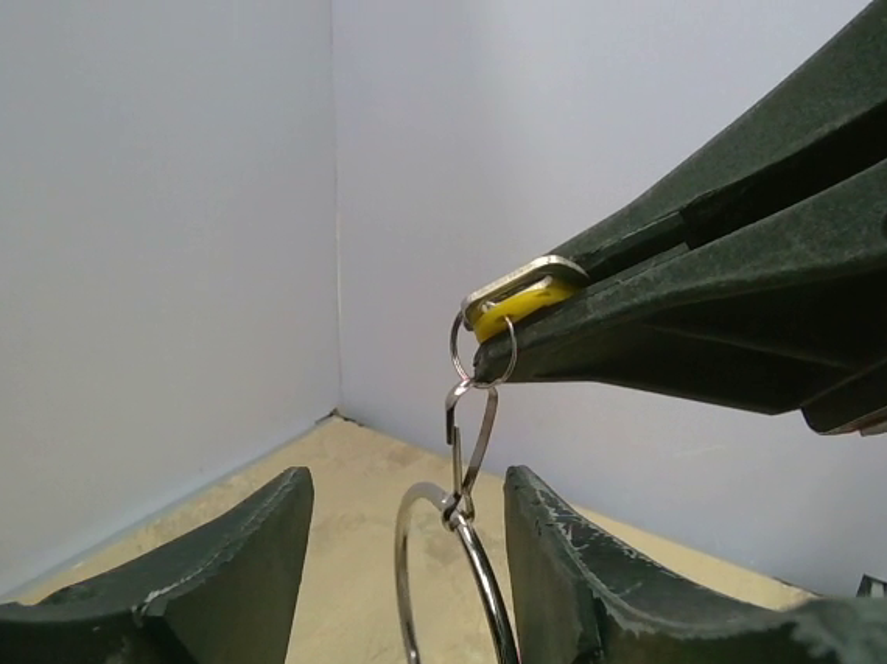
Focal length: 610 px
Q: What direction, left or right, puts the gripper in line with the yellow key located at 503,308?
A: right
